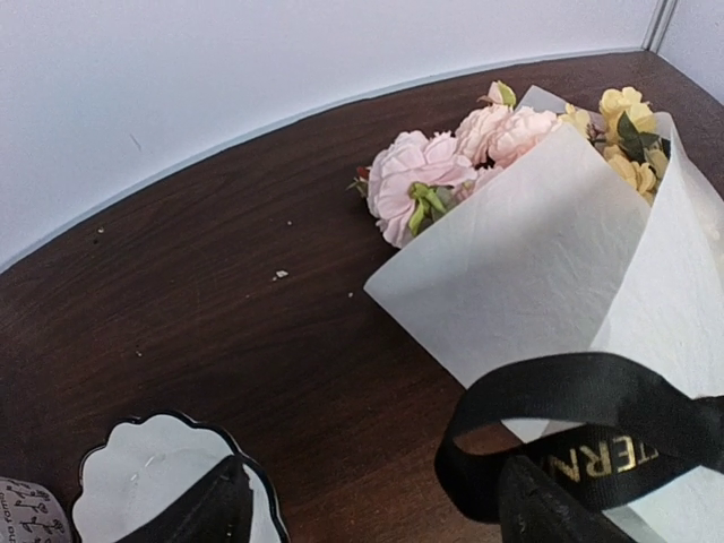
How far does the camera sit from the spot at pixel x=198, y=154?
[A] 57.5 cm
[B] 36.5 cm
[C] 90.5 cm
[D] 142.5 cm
[B] 36.5 cm
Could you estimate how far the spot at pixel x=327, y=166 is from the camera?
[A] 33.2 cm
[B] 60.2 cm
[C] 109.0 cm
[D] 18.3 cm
[A] 33.2 cm
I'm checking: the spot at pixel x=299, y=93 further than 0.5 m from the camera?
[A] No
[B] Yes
[A] No
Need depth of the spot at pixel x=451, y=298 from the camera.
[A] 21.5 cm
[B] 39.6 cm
[A] 21.5 cm
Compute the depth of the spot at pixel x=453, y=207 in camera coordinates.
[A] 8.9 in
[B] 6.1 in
[A] 8.9 in
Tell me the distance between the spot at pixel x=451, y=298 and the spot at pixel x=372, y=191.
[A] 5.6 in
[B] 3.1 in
[B] 3.1 in
